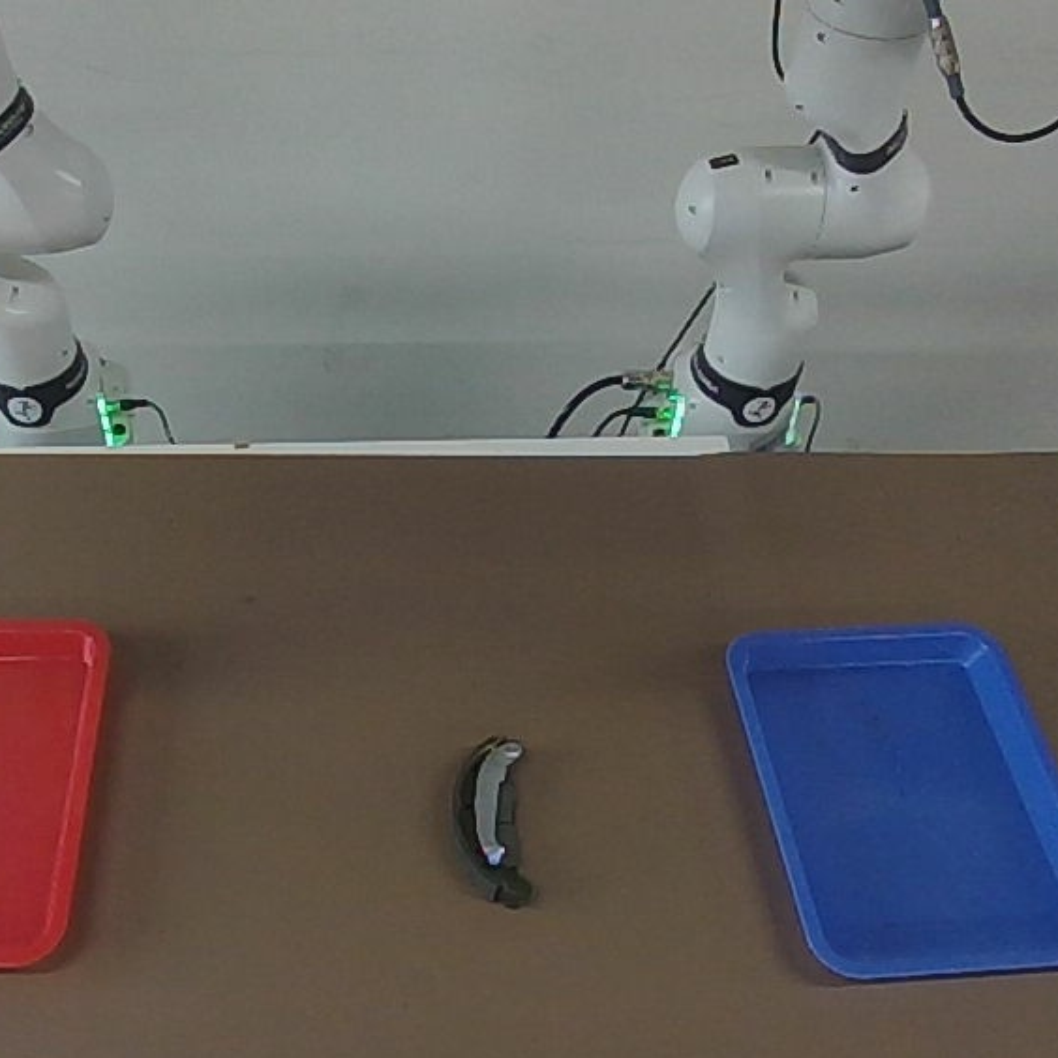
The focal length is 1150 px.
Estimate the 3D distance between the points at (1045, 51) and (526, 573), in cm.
111.5
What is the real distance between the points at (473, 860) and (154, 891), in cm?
26.3
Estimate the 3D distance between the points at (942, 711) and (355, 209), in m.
1.11
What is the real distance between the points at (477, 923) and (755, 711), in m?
0.32
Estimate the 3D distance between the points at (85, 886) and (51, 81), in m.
1.14
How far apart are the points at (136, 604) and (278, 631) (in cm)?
14.3
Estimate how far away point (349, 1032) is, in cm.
88.1
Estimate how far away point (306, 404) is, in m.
2.00
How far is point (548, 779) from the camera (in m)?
1.02
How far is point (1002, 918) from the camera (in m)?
0.94
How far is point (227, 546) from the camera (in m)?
1.17
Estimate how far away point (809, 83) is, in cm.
102.4
